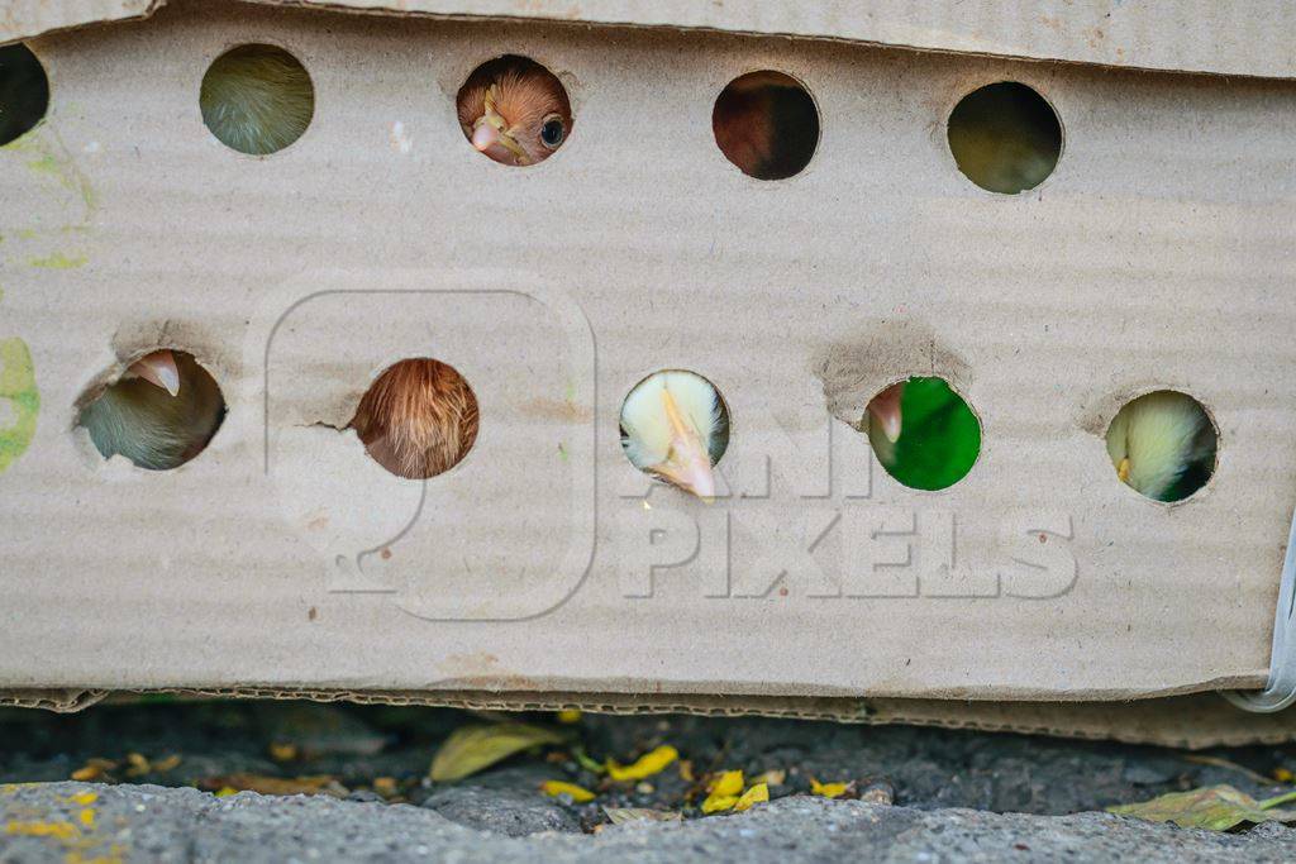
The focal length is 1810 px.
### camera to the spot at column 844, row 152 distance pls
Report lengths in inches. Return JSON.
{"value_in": 14.9}

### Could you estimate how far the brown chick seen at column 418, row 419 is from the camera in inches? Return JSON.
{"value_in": 16.8}

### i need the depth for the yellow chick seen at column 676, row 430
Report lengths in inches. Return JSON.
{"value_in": 14.8}

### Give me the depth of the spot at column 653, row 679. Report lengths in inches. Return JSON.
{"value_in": 15.0}

